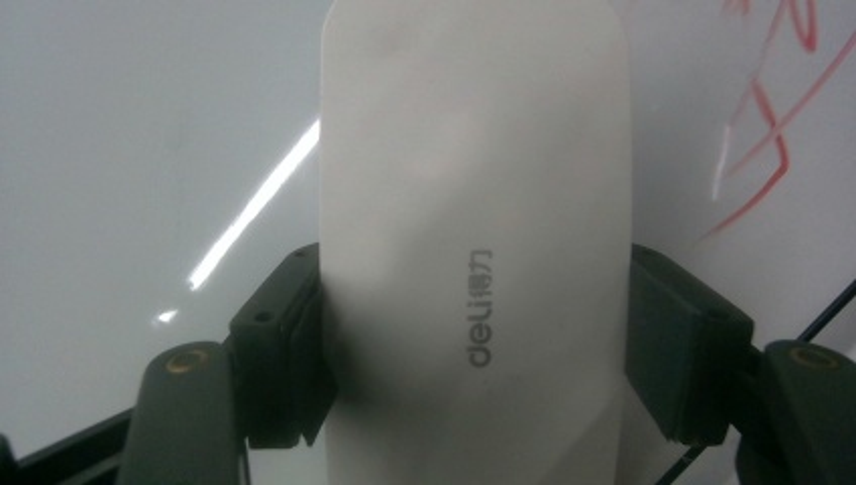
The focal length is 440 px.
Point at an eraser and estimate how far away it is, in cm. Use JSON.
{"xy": [475, 231], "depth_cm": 8.1}
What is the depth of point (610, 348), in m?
0.085
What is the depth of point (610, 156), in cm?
8.1
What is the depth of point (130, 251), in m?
0.112
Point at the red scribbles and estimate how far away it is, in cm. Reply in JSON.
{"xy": [784, 162], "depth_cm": 11.8}
